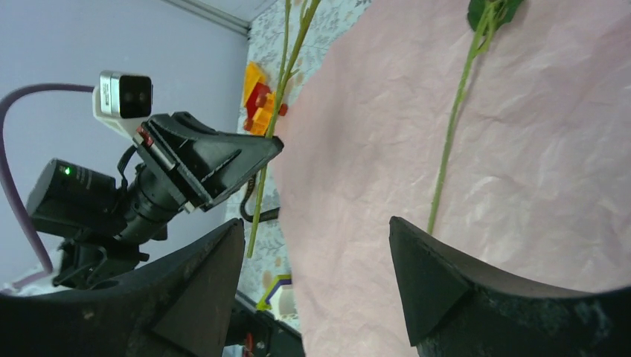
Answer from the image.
Is the paper seen at (535,213) closest to the right or left edge of the photo?
Answer: Right.
To slide the stem seen at (474,48) toward the centre of the photo, which side of it should you push on, right or left?
Answer: Right.
